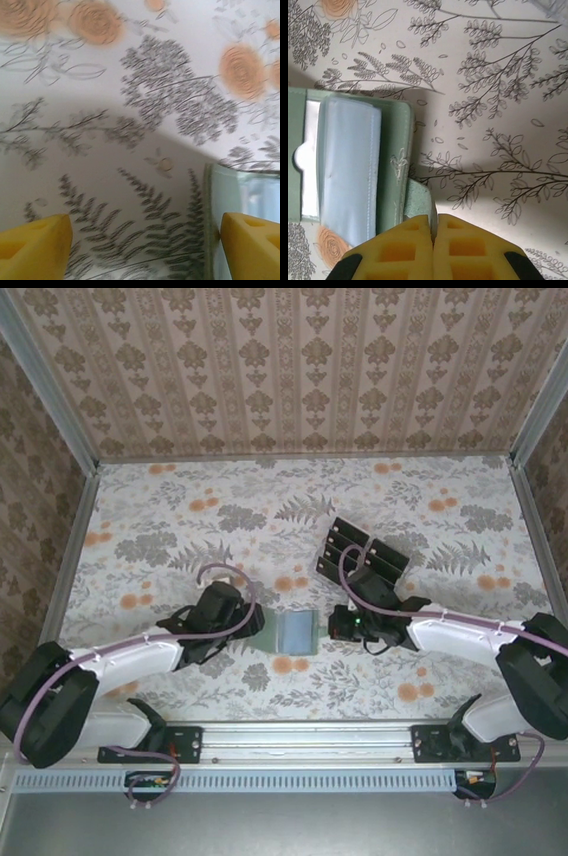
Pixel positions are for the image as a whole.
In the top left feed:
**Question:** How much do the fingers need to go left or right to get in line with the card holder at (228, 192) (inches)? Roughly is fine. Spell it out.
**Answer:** right by two inches

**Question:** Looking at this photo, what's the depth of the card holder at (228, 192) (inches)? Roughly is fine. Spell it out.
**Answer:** five inches

